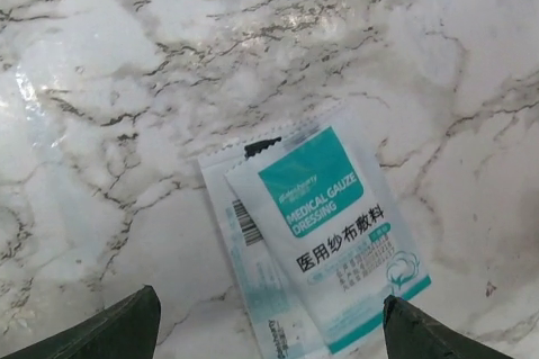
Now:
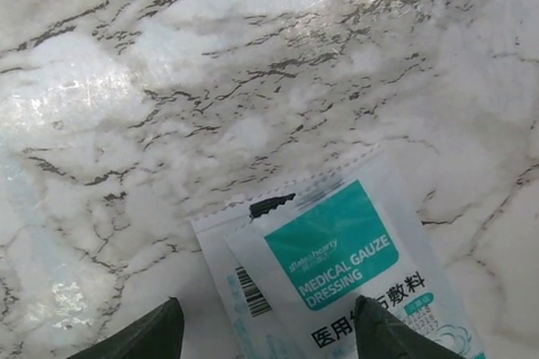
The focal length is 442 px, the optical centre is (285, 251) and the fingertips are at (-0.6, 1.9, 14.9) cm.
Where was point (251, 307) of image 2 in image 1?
[246, 237]
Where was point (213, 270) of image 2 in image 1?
[214, 203]
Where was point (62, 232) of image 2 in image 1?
[77, 169]
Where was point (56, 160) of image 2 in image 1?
[76, 101]
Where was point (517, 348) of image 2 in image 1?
[452, 273]
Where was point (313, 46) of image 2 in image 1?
[294, 16]
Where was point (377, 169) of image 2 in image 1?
[345, 118]
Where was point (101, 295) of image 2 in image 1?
[111, 230]
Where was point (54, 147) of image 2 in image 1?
[74, 90]
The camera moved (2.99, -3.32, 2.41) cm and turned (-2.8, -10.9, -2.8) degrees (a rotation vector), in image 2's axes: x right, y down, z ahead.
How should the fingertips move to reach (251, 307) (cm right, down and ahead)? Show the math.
Same point in image 1: (246, 237)
Lens distortion: small
Without the rotation = (246, 237) rotated by (2.8, 10.9, 2.8) degrees = (332, 215)
Parallax in y = 215 - 307 = -92 px
Pixels from centre = 215 - 251 = -36 px
Depth = (focal length × move down - pixels from centre × move ahead) / parallax = (442 × (-3.32) - (-36) × 2.41) / (-92) = (-1467.44 - (-86.76)) / (-92) = -1380.68 / (-92) = 15.0 cm
Right of the camera = (x - centre x) × depth / focal length = (251 - 285) × 15.0 / 442 = -1.2 cm
Down from the camera = (y - centre y) × depth / focal length = (307 - 251) × 15.0 / 442 = 1.9 cm
From the fingertips = (right, down, depth) - fingertips = (-1.2, 1.9, 15.0) - (-0.6, 1.9, 14.9) = (-0.6, 0.0, 0.1) cm
Between the fingers? yes
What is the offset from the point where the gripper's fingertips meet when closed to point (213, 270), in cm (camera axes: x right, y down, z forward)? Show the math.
Same point in image 1: (214, 203)
Lens distortion: small
Without the rotation = (214, 203) rotated by (2.8, 10.9, 2.8) degrees = (301, 180)
Parallax in y = 180 - 270 = -90 px
Pixels from centre = 180 - 251 = -71 px
Depth = (focal length × move down - pixels from centre × move ahead) / parallax = (442 × (-3.32) - (-71) × 2.41) / (-90) = (-1467.44 - (-171.11)) / (-90) = -1296.33 / (-90) = 14.4 cm
Right of the camera = (x - centre x) × depth / focal length = (213 - 285) × 14.4 / 442 = -2.3 cm
Down from the camera = (y - centre y) × depth / focal length = (270 - 251) × 14.4 / 442 = 0.6 cm
From the fingertips = (right, down, depth) - fingertips = (-2.3, 0.6, 14.4) - (-0.6, 1.9, 14.9) = (-1.7, -1.3, -0.5) cm
Between the fingers? maybe
